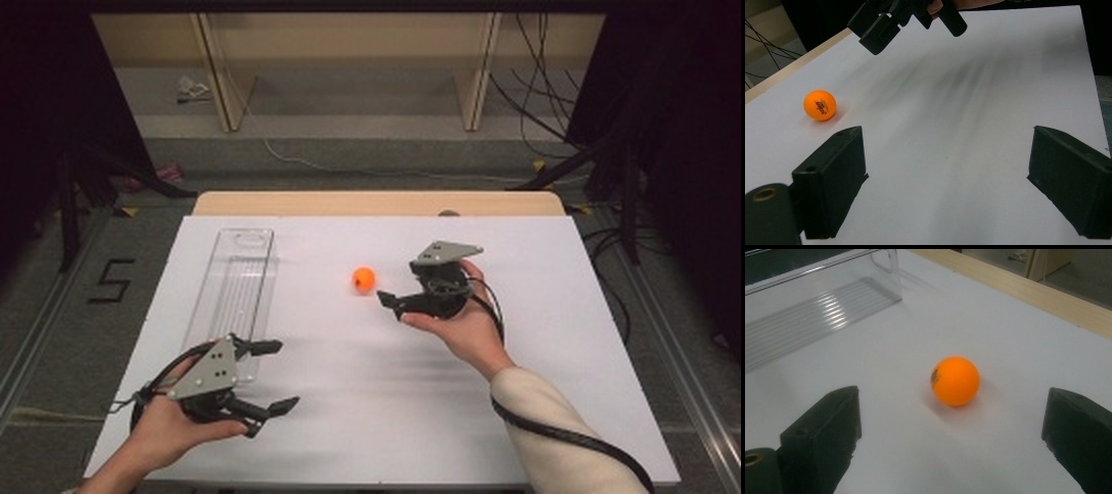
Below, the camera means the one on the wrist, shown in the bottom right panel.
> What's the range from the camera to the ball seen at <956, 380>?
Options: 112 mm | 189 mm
189 mm
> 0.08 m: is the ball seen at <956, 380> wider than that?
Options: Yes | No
No
